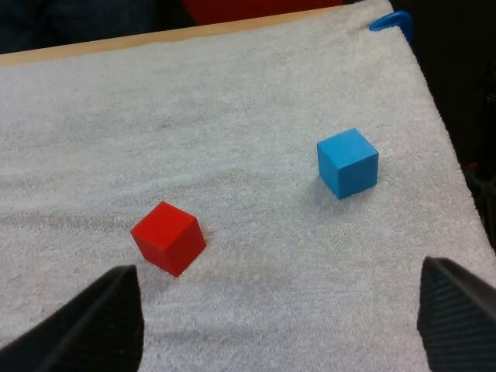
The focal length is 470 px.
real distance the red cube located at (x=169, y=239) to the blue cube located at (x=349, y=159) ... 0.156 m.
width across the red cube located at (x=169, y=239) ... 0.051 m.
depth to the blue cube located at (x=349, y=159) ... 0.380 m.
